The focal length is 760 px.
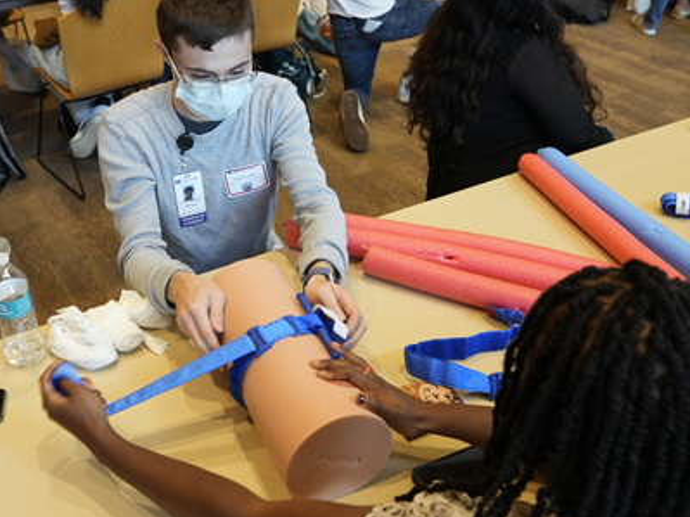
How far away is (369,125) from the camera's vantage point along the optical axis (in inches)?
158

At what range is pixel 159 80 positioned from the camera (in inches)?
134

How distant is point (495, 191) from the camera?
1854 mm

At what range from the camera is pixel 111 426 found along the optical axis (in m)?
1.16

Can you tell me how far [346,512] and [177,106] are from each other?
0.92 m

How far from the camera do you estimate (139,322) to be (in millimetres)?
1376

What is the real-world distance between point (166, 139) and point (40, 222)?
73.8 inches

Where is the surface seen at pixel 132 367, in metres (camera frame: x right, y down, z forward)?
(-0.37, 0.19, 1.32)

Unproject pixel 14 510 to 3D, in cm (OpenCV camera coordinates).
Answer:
(-47, 36, 107)

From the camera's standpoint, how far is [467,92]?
2107 mm

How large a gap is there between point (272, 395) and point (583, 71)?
1546 millimetres

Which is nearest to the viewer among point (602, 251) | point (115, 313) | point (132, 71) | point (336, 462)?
point (336, 462)

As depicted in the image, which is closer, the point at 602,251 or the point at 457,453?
the point at 457,453

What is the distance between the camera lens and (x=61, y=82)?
3136mm

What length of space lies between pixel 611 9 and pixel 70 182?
401 cm

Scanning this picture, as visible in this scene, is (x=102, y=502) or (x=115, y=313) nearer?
(x=102, y=502)

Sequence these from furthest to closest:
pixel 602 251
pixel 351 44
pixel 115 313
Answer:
pixel 351 44, pixel 602 251, pixel 115 313

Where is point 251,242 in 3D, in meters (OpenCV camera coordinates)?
(-0.22, -0.04, 1.74)

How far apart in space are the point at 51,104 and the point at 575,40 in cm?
326

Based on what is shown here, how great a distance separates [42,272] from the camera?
9.34 ft

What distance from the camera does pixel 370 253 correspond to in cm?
152

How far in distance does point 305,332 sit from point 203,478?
0.84ft

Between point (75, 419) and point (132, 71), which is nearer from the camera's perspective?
point (75, 419)
